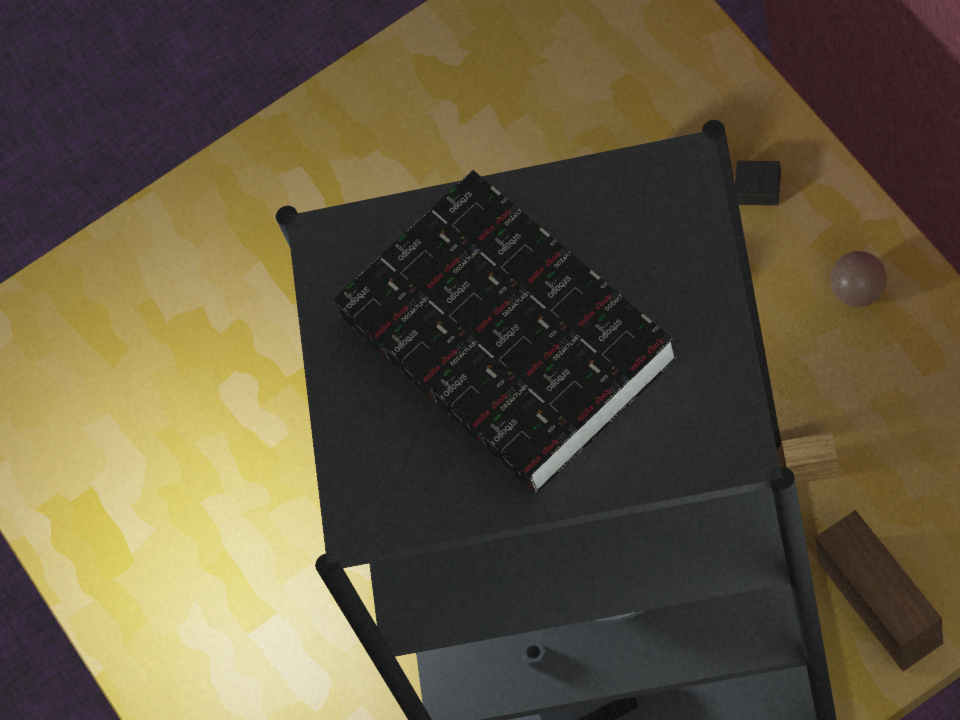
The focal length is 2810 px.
The depth at point (892, 29) is 3.14m.
Taking depth into account, the ball located at (858, 279) and the block located at (879, 590) are 0.34m apart.
From the viewpoint of this photo, the book located at (506, 330) is 2.14m away.
